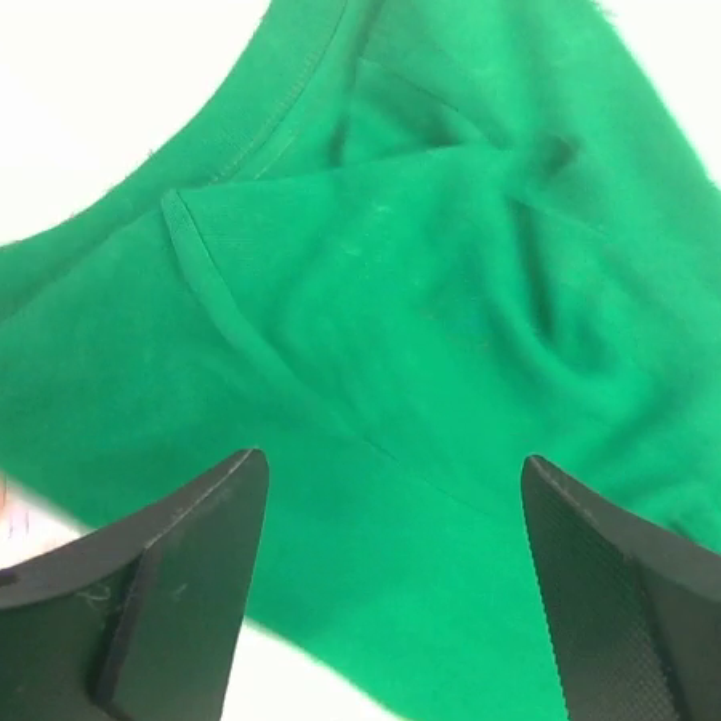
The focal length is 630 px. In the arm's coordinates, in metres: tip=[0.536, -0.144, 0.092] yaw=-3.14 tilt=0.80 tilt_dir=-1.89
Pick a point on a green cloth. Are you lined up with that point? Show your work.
Green cloth: pixel (433, 252)
Where the gripper would land, going straight down: (324, 414)
Gap right in the picture ~ 0.039 m
Gap up in the picture ~ 0.057 m
Picture right, in the arm's axes = (cos(yaw), sin(yaw)) = (cos(-3.14), sin(-3.14)) = (-1.000, -0.002)
Picture up, in the arm's axes = (-sin(yaw), cos(yaw)) = (0.002, -1.000)
Move = gap right * picture right + gap up * picture up = 0.039 * (-1.000, -0.002) + 0.057 * (0.002, -1.000) = (-0.039, -0.057) m
New position = tip + move = (0.536, -0.144) + (-0.039, -0.057) = (0.497, -0.201) m
Distance to move = sqrt((-0.039)**2 + (-0.057)**2) = 0.069 m
Lined up (within 0.02 m)? 0.069 >= 0.02, so no
